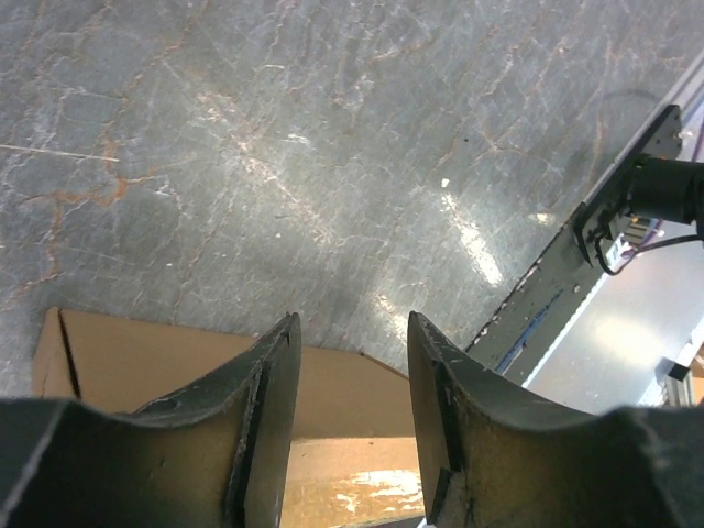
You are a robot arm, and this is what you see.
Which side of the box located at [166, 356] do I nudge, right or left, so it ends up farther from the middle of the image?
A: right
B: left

A

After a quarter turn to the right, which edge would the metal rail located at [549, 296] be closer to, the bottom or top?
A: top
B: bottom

B

